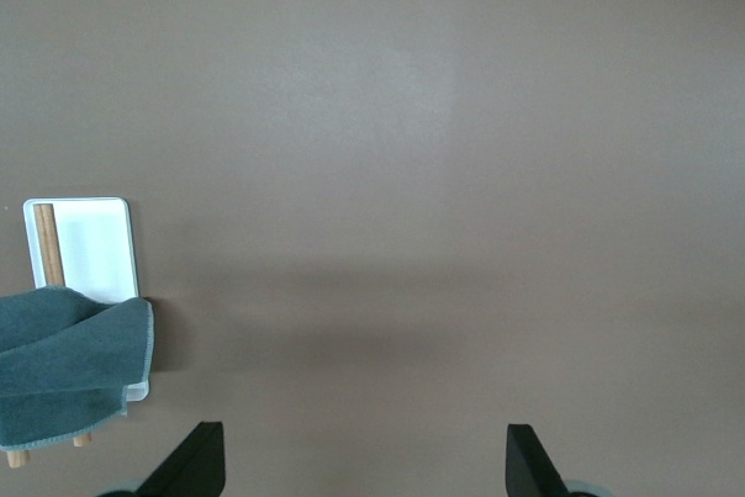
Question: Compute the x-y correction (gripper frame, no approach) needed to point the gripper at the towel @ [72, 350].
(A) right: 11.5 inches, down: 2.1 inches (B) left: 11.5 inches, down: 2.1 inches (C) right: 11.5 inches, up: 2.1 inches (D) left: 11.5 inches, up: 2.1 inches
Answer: B

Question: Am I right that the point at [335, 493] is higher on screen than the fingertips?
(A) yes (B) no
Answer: B

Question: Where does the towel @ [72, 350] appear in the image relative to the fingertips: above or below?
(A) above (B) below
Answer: A

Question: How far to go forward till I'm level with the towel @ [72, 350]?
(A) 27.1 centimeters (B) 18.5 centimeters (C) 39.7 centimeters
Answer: A

